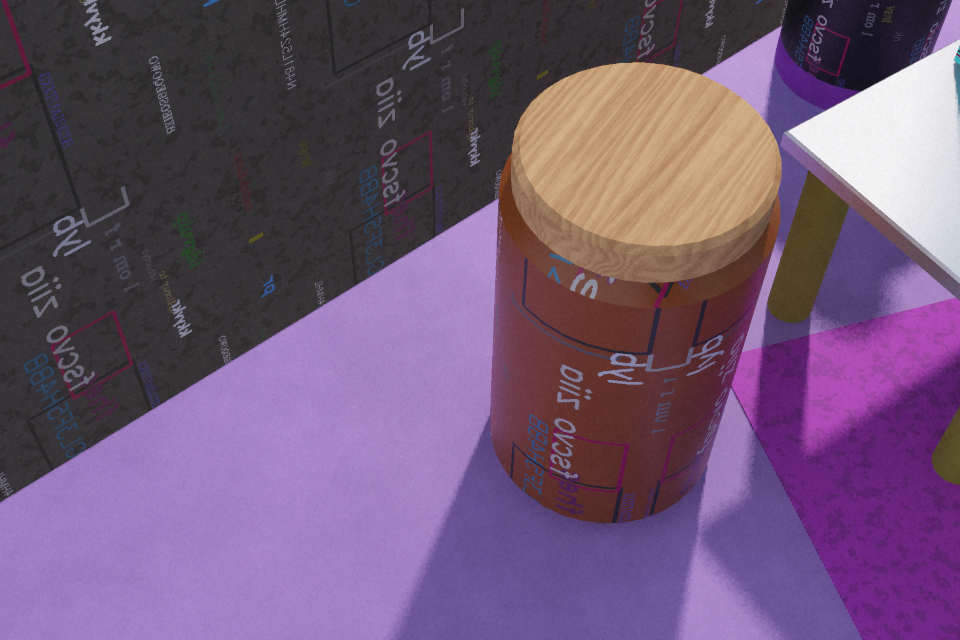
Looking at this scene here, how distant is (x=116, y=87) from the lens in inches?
24.44

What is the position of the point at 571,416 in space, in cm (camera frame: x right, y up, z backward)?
(2.9, -3.0, -39.9)

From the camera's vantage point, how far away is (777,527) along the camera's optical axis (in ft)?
1.49

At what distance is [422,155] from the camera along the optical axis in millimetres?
826

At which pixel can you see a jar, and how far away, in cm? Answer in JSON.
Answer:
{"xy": [626, 284], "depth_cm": 34.8}

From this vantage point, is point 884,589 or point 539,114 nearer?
point 539,114

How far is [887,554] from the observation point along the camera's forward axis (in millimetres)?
447

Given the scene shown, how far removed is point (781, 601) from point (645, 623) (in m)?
0.05

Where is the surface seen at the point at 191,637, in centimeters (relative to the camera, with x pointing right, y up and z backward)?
(-9.6, -10.6, -42.5)

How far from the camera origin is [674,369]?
37.4 centimetres

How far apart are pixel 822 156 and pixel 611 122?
3.89 inches

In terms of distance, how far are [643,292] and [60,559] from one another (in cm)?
23.1

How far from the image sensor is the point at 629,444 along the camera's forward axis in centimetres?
40.5

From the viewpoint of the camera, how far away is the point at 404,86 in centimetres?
76.8

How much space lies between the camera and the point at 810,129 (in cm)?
43.3

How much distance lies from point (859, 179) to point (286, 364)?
0.22m

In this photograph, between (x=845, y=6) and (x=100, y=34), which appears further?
(x=100, y=34)

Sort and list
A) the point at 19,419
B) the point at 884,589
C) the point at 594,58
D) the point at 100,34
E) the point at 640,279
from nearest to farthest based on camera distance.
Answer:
the point at 640,279 < the point at 884,589 < the point at 100,34 < the point at 19,419 < the point at 594,58
